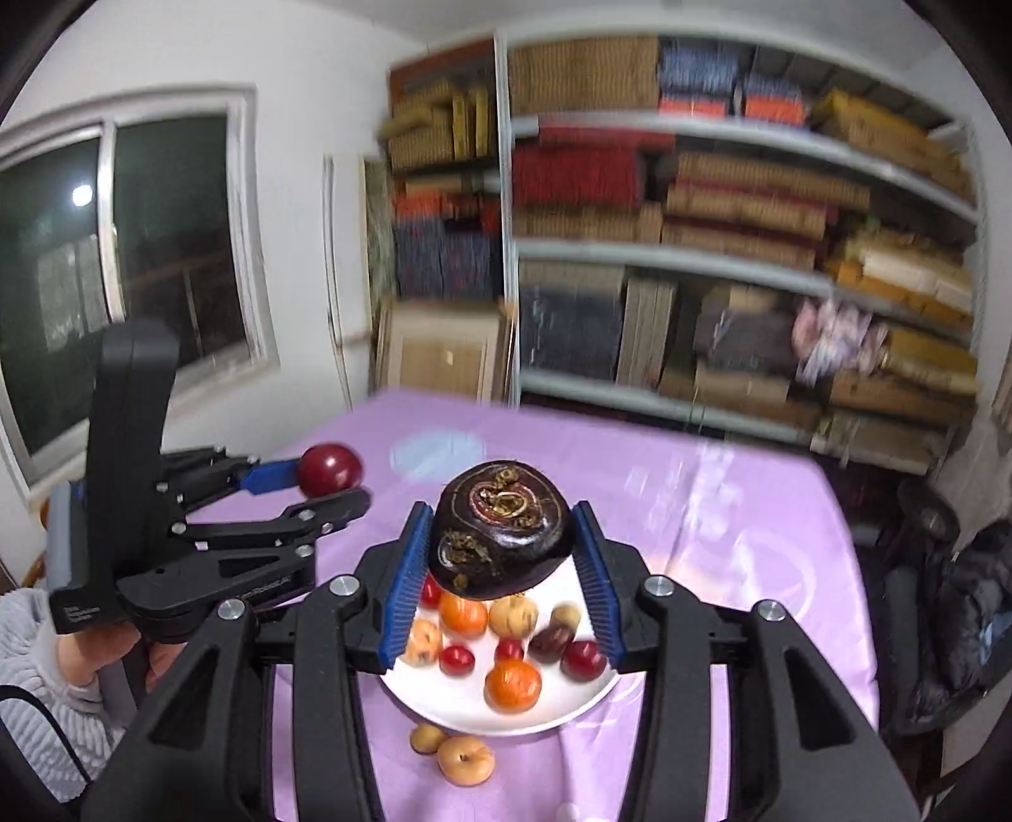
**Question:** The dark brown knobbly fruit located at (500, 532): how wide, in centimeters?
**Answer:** It measures about 4.5 centimeters.

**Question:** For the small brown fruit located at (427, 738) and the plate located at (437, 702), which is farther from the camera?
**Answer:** I think the plate.

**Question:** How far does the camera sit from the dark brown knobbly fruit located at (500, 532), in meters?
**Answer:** Roughly 0.107 meters from the viewpoint.

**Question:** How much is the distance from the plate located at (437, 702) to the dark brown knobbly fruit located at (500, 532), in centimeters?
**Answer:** It comes to 27.1 centimeters.

